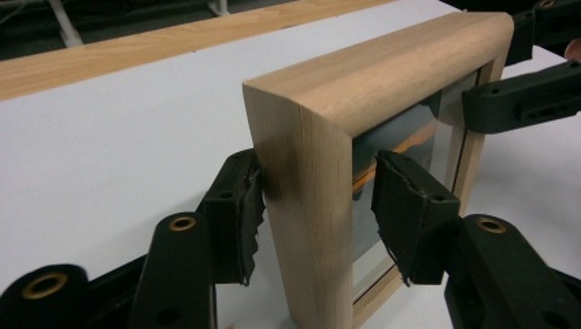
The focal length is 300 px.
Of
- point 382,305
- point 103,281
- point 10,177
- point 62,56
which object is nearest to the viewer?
point 103,281

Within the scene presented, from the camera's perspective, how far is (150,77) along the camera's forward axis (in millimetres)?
264

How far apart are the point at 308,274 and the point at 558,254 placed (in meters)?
0.195

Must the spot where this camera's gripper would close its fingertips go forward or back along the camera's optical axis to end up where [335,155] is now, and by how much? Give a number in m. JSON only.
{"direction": "back", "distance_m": 0.036}

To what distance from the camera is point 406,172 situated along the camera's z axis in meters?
0.080

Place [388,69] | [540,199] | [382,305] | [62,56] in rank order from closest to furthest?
1. [388,69]
2. [382,305]
3. [540,199]
4. [62,56]

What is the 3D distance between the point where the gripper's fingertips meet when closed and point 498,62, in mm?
84

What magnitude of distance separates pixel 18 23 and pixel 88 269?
5.993 ft

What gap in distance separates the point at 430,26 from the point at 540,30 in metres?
0.080

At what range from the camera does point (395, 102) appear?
86mm

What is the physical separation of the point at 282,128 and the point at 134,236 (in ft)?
0.443

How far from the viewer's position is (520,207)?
0.703ft

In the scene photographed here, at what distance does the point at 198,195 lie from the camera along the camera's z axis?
0.623 ft

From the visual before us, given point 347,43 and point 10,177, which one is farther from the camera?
point 347,43

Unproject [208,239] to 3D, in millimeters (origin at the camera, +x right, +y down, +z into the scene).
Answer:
(-18, 16, 65)

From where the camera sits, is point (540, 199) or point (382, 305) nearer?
point (382, 305)

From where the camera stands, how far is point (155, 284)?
5.2 cm

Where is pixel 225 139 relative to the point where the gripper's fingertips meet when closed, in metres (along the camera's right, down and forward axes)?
(-0.059, -0.021, 0.113)

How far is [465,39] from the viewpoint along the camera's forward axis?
0.338ft

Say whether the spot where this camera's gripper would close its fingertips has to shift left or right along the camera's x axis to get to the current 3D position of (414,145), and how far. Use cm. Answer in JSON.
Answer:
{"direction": "right", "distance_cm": 4.0}

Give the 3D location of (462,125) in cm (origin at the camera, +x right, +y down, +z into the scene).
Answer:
(7.9, -1.8, 13.6)

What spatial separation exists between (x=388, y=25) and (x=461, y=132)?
30.9 cm

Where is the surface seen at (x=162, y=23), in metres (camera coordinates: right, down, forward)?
(-0.679, -0.746, 1.565)

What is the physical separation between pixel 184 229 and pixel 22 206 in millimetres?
170

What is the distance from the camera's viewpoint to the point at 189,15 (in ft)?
5.420

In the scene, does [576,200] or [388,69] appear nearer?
[388,69]

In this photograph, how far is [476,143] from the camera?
0.145m
